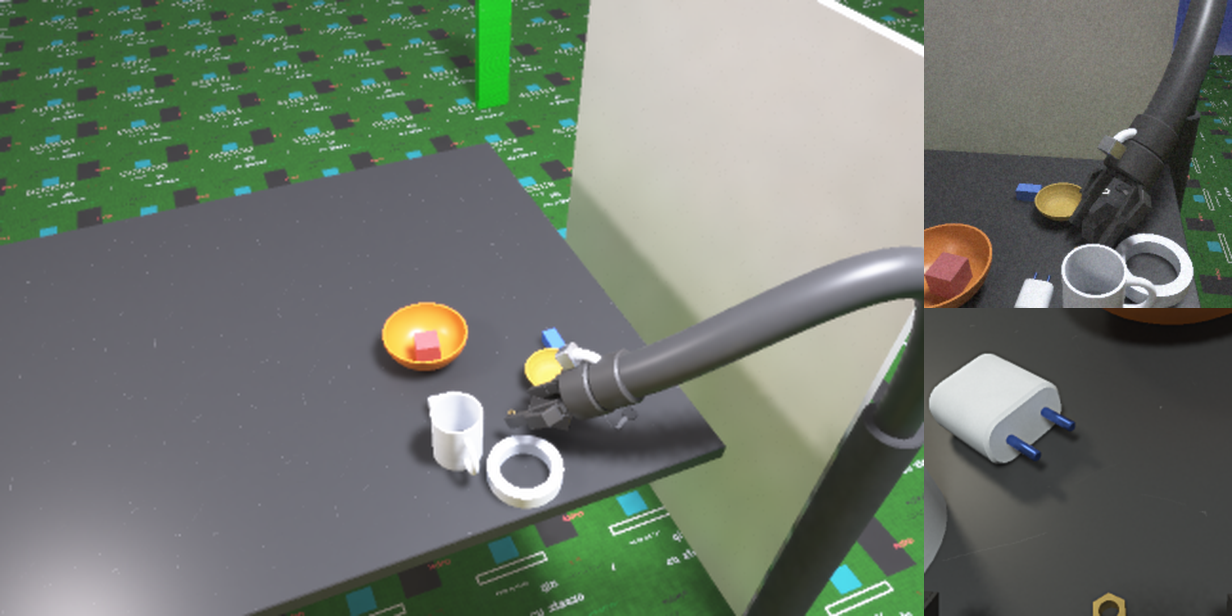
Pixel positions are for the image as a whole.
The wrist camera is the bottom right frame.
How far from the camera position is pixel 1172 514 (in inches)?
6.57

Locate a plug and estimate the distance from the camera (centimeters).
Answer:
(998, 408), 18.7 centimeters

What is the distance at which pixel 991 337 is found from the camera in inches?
10.60

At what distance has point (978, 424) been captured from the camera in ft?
0.611

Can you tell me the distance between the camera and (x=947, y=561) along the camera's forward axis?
173 millimetres

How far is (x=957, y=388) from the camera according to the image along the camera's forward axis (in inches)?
7.93

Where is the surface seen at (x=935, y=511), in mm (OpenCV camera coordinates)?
(-52, 18, 177)

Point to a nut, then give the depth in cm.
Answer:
(1105, 604), 14.7 cm

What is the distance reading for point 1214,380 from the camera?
209 mm

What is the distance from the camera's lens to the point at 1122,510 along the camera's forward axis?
0.172 m

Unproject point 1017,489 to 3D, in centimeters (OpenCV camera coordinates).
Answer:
(-2.4, 1.1, 18.9)

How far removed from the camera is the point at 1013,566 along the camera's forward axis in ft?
0.545
